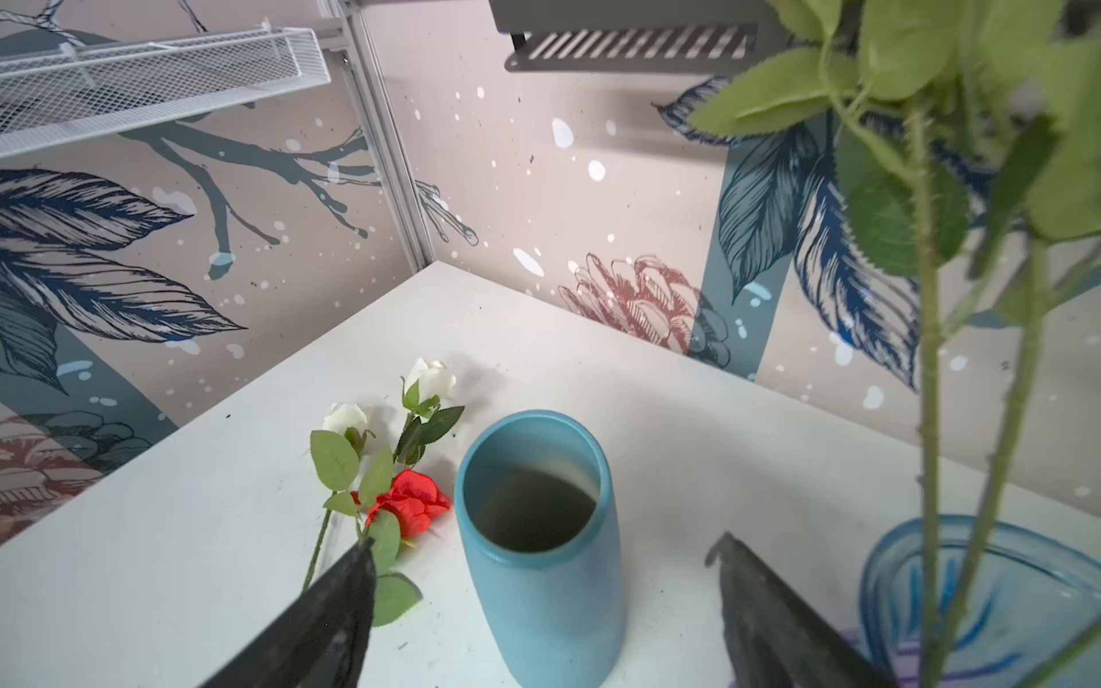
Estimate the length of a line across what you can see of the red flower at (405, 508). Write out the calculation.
Physical size: about 4.8 cm
Endpoints: (388, 491), (426, 529)
Apparent size = sqrt((426 - 388)^2 + (529 - 491)^2) = 54 px
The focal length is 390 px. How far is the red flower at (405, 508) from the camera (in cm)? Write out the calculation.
Depth = focal length * physical size / apparent size = 390 * 4.8 / 54 = 34.7 cm
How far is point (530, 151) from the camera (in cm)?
52.7
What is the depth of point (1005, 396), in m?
0.346
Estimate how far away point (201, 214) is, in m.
0.518
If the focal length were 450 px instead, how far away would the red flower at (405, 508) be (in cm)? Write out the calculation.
Depth = focal length * physical size / apparent size = 450 * 4.8 / 54 = 40.0 cm
